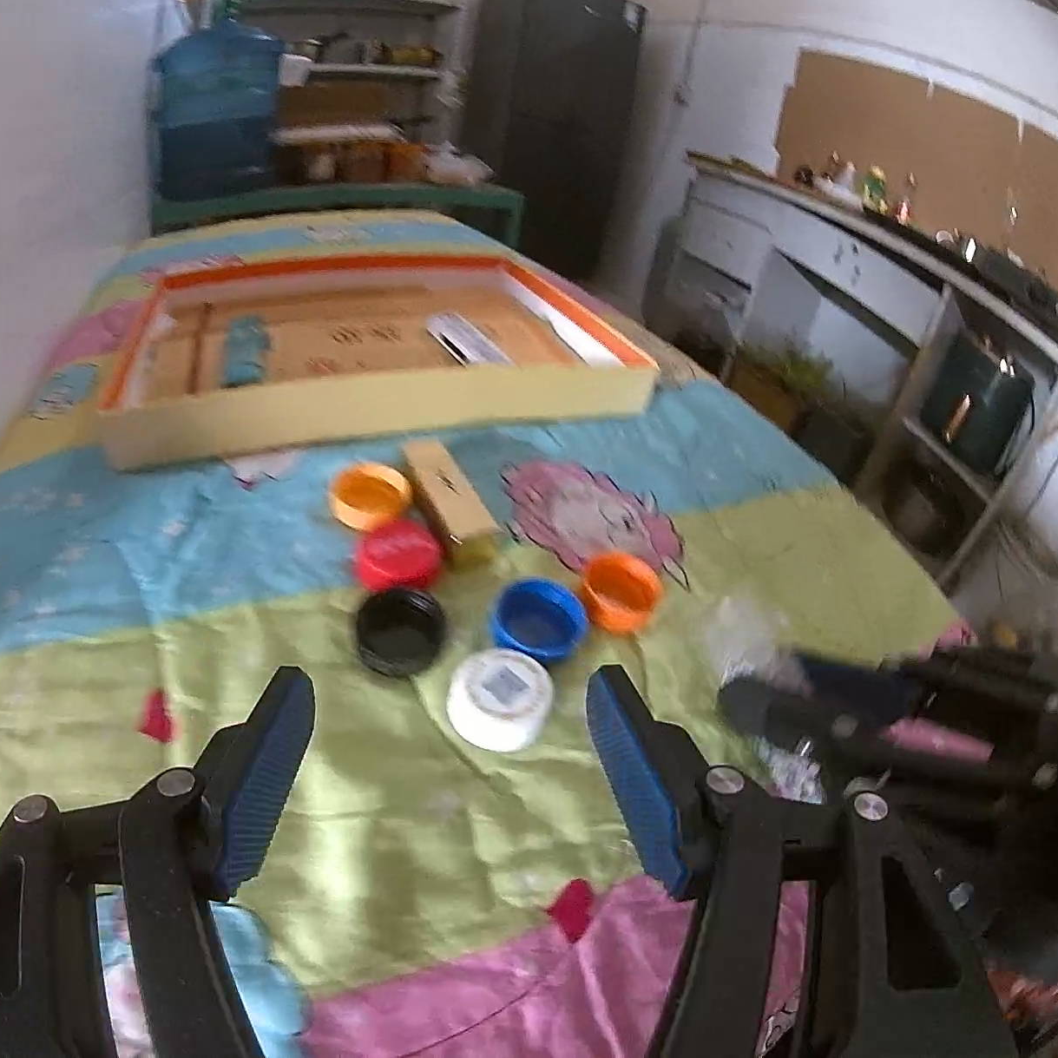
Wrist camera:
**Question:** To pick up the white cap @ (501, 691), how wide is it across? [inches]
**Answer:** The real-world width of the white cap @ (501, 691) is close to 1.2 inches.

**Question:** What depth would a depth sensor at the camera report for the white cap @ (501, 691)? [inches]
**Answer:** Measured from the camera, the white cap @ (501, 691) is 5.9 inches away.

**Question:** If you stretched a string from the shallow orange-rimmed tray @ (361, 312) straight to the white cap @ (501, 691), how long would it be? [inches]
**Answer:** The distance from the shallow orange-rimmed tray @ (361, 312) to the white cap @ (501, 691) is 12.5 inches.

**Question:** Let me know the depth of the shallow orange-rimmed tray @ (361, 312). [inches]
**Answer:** The estimated depth of the shallow orange-rimmed tray @ (361, 312) from the camera is 14.6 inches.

